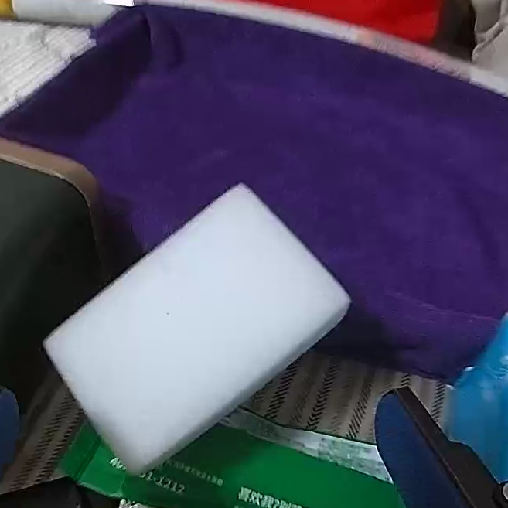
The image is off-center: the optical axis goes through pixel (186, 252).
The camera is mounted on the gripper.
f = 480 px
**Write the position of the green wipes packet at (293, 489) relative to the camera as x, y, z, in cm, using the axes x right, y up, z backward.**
[3.3, -7.9, -14.8]

